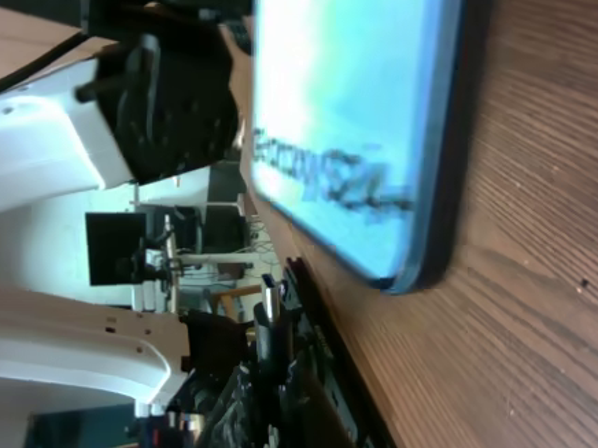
The spot at pixel (228, 136) is at a depth of twenty-three centimetres.
The spot at pixel (532, 243) is at a depth of twenty-four centimetres.
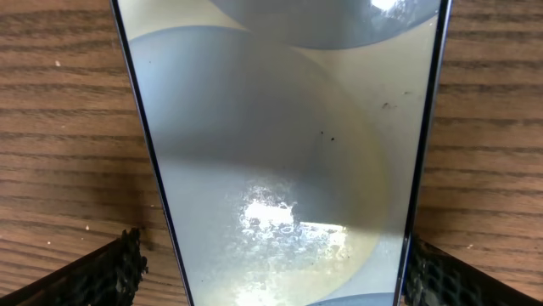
The spot at pixel (450, 110) is at a depth of seven centimetres.
The spot at pixel (238, 286) is at a depth of ten centimetres.
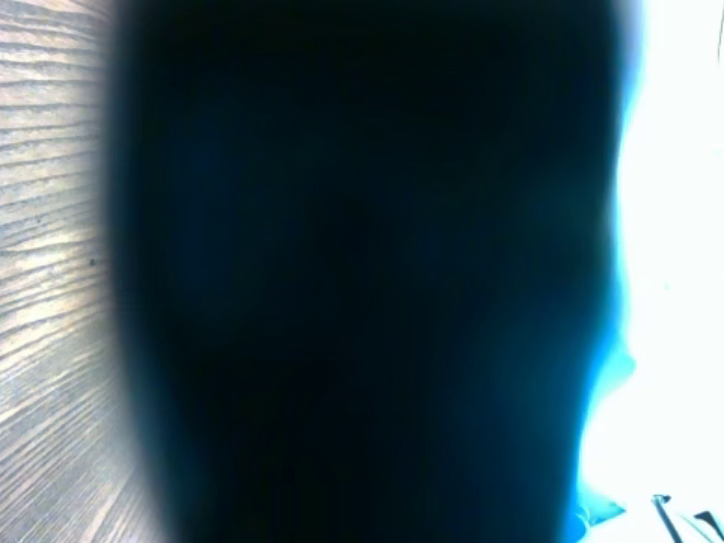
The spot at pixel (89, 65) is at a depth of twenty-eight centimetres.
The spot at pixel (119, 213) is at a depth of thirty-one centimetres.
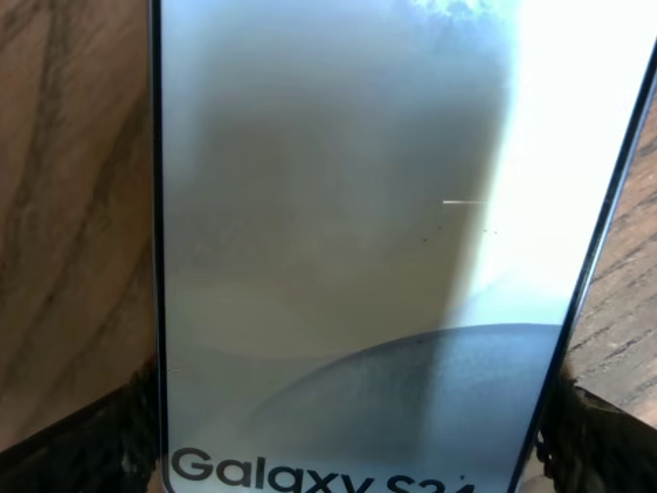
The spot at pixel (516, 132) is at a depth of six centimetres.
The spot at pixel (285, 106) is at a depth of six centimetres.
